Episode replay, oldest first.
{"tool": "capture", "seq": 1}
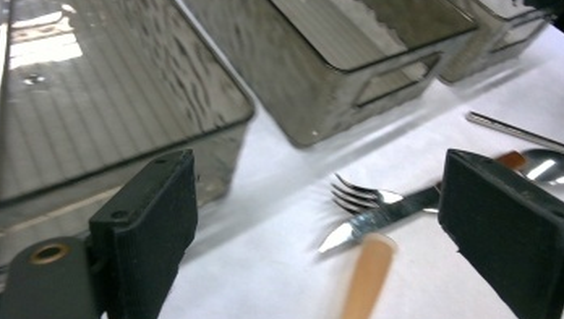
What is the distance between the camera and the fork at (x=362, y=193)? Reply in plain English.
Maybe 9.3 inches.
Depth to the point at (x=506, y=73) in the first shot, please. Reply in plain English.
The depth is 14.6 inches.
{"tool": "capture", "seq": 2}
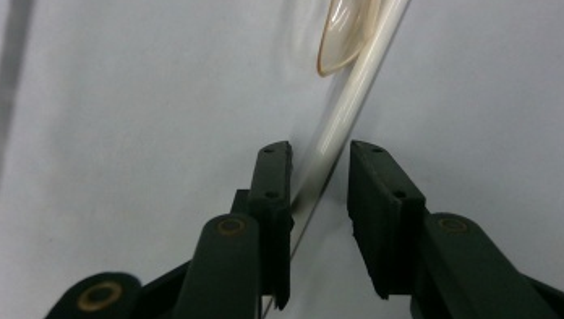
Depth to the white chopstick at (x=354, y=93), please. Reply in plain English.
About 4.2 inches from the camera.
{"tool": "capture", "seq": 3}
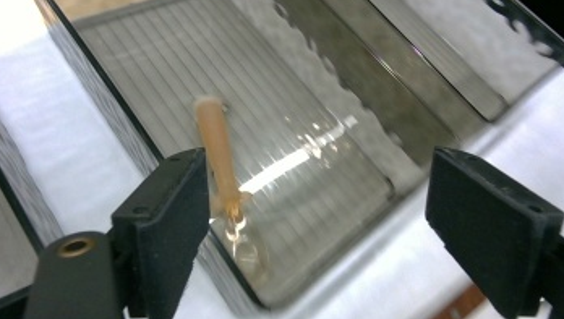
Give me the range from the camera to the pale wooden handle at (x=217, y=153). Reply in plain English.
About 9.4 inches.
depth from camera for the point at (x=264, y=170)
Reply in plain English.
Somewhere near 10.0 inches.
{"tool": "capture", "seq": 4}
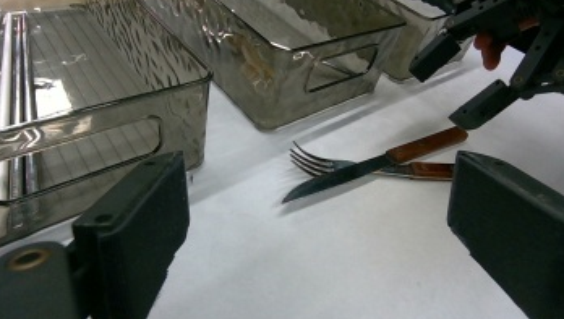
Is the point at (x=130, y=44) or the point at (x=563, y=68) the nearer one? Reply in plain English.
The point at (x=563, y=68), I think.
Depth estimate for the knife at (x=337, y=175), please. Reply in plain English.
About 10.3 inches from the camera.
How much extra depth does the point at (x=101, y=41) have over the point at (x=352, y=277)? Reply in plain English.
Approximately 4.6 inches.
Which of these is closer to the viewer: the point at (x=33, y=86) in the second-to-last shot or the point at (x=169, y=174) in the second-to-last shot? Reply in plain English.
The point at (x=169, y=174) in the second-to-last shot is the nearer one.
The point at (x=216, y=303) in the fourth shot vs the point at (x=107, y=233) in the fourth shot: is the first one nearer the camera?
no
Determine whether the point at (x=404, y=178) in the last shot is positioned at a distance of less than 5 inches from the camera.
no
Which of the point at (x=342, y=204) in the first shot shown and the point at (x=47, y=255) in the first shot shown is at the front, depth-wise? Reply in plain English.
The point at (x=47, y=255) in the first shot shown, it seems.
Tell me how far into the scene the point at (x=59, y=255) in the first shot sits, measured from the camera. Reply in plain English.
Close to 2.5 inches.
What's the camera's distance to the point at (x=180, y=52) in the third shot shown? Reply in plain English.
About 11.2 inches.
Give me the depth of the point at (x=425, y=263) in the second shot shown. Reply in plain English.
Estimated at 2.6 inches.
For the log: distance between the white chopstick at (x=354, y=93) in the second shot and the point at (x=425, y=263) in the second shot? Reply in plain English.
Roughly 2.2 inches in a straight line.
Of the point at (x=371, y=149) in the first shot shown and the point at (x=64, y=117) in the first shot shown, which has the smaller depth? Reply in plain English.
The point at (x=64, y=117) in the first shot shown, by the look of it.
